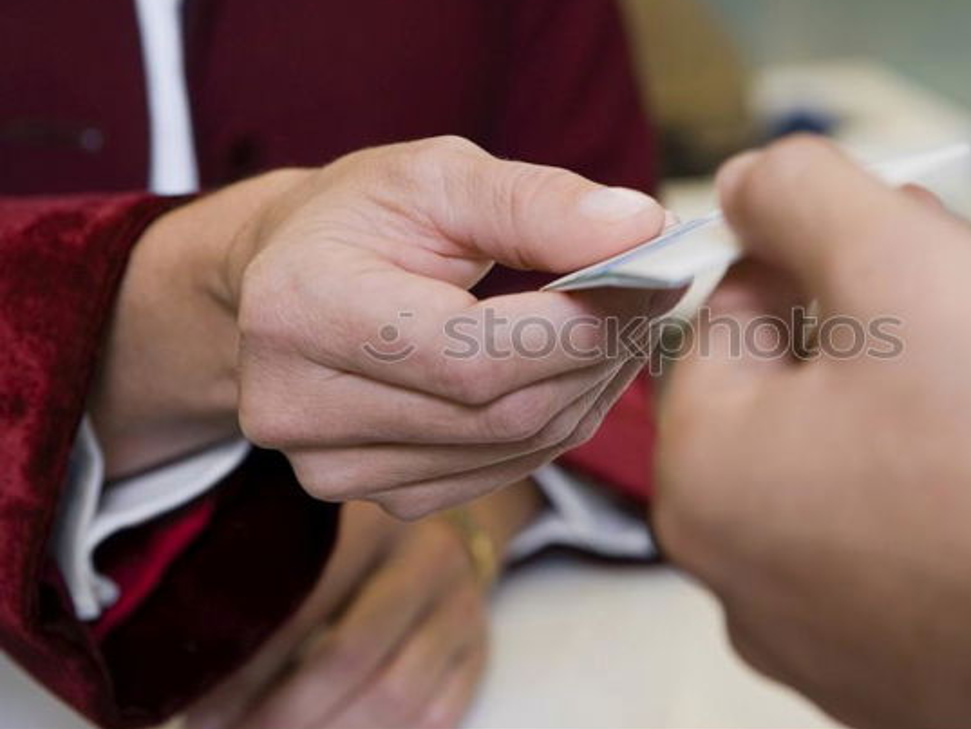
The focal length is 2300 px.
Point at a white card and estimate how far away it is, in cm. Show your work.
Pixel: (711, 241)
Edge pixels: (545, 288), (968, 147)
Apparent size = √((968 - 545)² + (288 - 147)²) = 446 px
Actual size ≈ 8.2 cm
Depth = focal length × actual size / apparent size = 2300 × 8.2 / 446 = 42.3 cm
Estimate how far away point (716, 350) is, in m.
0.42
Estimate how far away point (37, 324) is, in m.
0.54
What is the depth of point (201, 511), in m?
0.58
